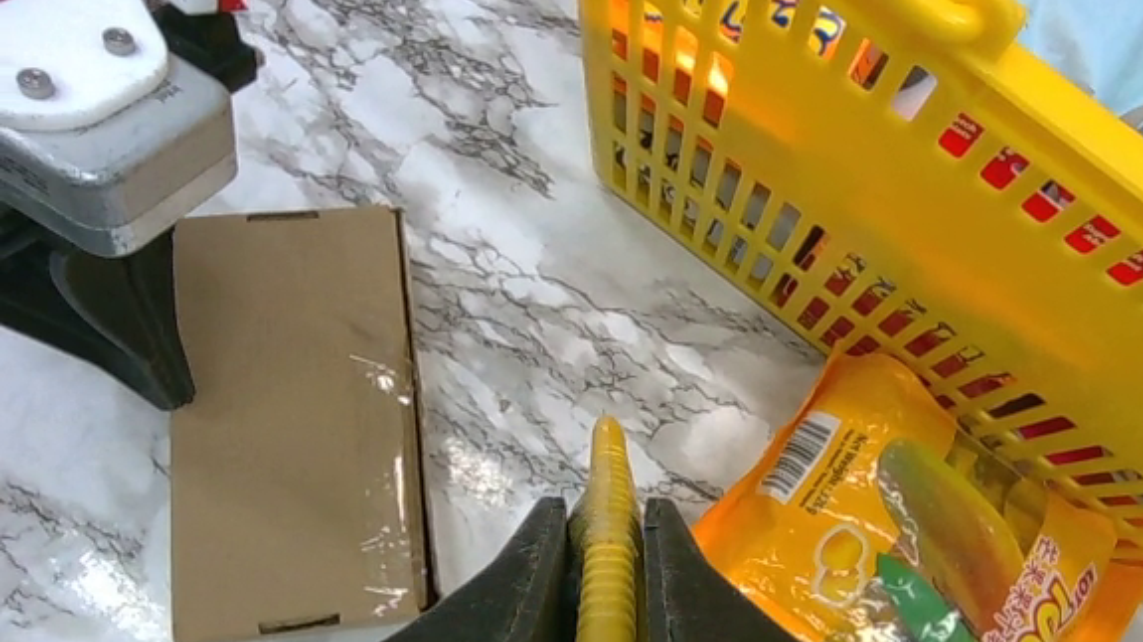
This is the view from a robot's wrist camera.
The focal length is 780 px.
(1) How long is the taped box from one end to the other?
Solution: The true length of the taped box, not its pixel size, is 17.8 cm.
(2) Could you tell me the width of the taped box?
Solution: Edge to edge, the taped box spans 9.7 cm.
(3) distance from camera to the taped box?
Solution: From the viewpoint of this photo, the taped box is 31.4 cm away.
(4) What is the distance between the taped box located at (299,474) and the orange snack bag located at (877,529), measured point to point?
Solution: The distance of the taped box located at (299,474) from the orange snack bag located at (877,529) is about 23.7 cm.
